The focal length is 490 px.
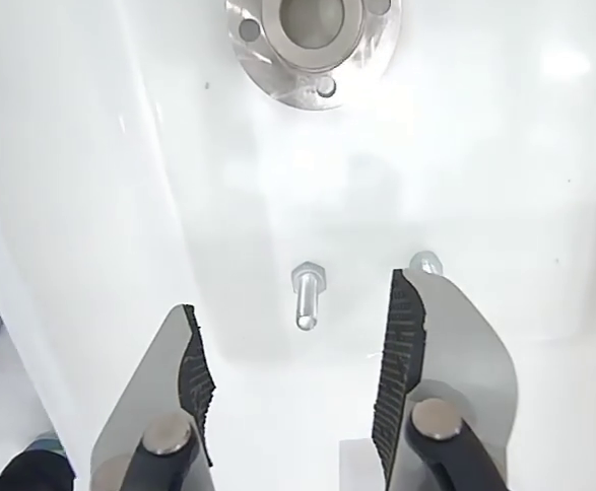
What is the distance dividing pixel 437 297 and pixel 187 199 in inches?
4.81

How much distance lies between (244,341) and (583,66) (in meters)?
0.174

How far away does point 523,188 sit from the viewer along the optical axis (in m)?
0.187

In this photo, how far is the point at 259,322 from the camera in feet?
0.716

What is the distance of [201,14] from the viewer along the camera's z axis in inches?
6.99

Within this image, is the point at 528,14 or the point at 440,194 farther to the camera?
the point at 440,194

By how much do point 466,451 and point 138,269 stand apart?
168mm

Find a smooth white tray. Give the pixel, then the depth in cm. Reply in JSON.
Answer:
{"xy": [519, 153], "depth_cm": 18.3}

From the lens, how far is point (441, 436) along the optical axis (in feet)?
0.265

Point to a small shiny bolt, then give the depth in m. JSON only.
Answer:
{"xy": [306, 294], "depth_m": 0.201}

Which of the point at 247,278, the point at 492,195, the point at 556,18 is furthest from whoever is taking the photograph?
the point at 247,278

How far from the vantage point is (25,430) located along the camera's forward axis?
110.8 centimetres

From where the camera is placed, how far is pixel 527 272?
20.0 centimetres

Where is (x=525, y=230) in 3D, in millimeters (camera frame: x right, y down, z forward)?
(90, -6, 193)

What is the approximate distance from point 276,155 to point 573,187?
0.380 feet

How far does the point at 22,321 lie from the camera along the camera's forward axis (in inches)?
4.79

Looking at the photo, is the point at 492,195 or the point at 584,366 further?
the point at 584,366

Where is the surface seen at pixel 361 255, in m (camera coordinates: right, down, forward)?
(0.024, 0.005, 0.203)

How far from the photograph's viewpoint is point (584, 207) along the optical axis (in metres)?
0.188
